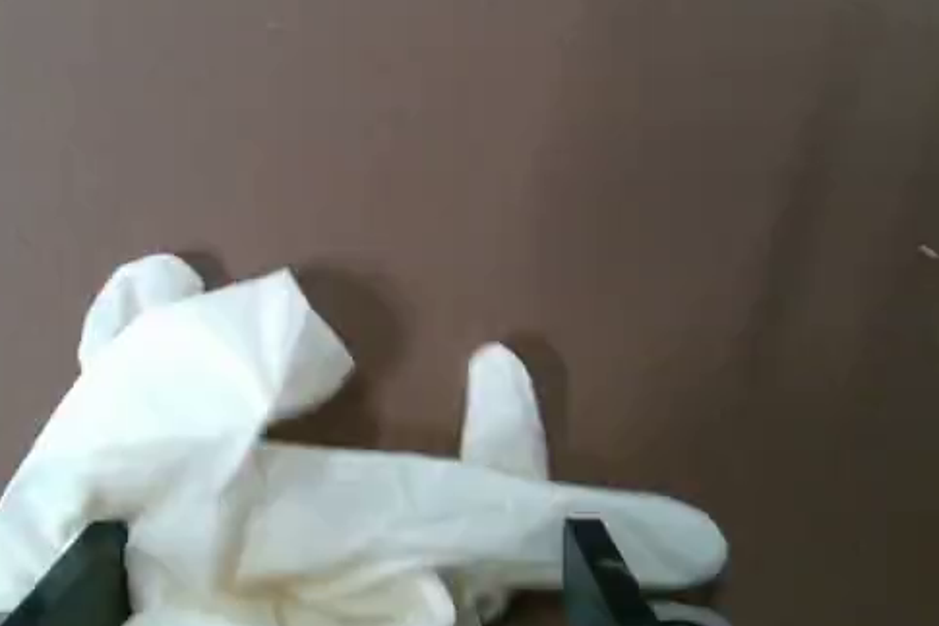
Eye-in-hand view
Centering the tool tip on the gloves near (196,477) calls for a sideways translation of 26 millimetres to the left.
